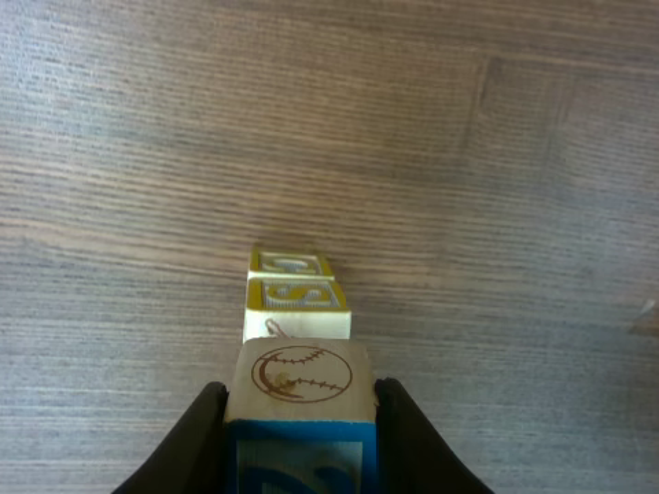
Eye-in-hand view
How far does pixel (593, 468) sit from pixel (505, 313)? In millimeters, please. 105 mm
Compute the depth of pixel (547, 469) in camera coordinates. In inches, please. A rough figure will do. 9 in
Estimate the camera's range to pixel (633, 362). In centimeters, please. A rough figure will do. 22 cm
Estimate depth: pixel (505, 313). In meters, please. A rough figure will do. 0.20 m
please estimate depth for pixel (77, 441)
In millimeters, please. 186 mm
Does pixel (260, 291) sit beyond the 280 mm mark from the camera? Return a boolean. false
